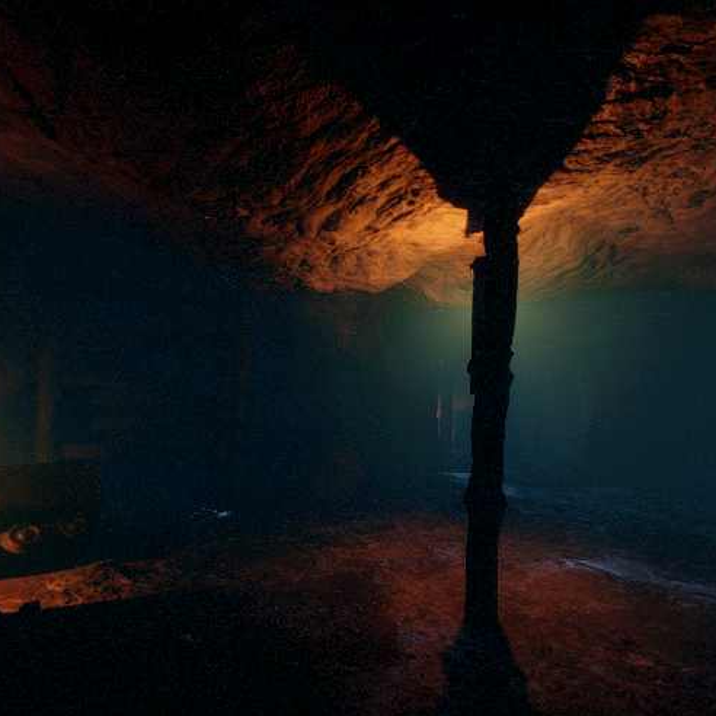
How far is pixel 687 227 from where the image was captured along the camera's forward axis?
7225 millimetres

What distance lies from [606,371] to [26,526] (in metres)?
15.4

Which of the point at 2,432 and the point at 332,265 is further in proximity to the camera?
the point at 2,432

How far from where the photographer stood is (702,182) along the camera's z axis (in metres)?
6.13

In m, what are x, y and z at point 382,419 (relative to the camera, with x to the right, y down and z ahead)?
(0.67, 1.82, 13.51)

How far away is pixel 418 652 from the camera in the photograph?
4.39 metres

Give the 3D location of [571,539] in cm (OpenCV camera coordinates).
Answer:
(380, 326, 834)

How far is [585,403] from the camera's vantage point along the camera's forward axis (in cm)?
1626

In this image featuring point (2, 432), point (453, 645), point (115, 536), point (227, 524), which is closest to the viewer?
point (453, 645)

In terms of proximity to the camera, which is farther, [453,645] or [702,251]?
[702,251]

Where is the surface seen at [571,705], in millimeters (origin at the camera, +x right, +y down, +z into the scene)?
(1762, 2881, 3749)

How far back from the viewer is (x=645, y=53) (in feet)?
11.1

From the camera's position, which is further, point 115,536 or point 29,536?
point 115,536

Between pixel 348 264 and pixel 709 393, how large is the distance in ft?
42.2

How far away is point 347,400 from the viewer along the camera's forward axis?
1353 centimetres

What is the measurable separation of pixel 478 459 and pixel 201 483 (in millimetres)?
6732

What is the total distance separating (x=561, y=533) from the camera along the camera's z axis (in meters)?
8.65

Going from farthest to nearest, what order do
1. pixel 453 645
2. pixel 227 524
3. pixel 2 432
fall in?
pixel 2 432, pixel 227 524, pixel 453 645

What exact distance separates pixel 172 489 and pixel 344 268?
5969 millimetres

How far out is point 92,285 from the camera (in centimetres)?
857

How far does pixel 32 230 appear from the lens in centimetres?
802

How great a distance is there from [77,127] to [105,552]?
5.36 metres

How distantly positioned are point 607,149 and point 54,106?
15.4ft
